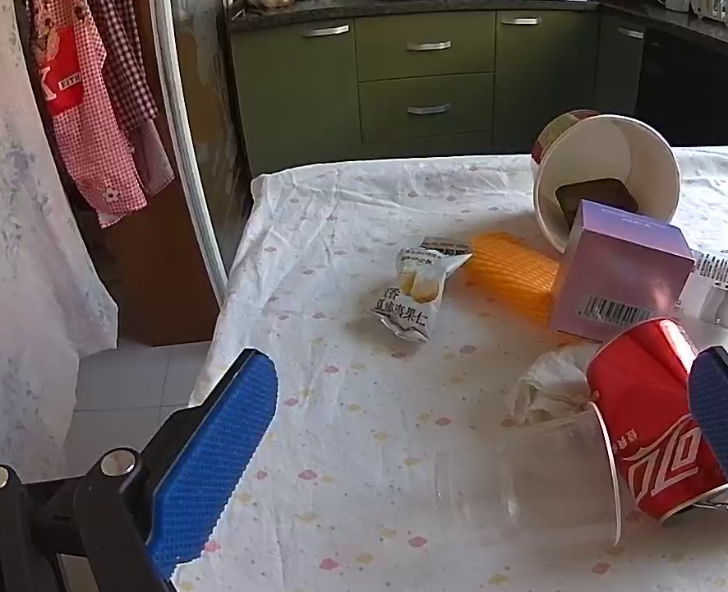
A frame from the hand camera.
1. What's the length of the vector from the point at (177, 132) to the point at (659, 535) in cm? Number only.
105.5
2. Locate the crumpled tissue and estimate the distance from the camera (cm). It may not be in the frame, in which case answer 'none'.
(550, 387), 28.6 cm
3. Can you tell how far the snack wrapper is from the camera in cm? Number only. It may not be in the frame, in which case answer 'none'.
36.9
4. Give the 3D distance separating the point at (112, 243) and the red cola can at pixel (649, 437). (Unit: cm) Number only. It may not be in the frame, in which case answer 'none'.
124.1
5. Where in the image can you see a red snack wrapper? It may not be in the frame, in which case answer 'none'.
none
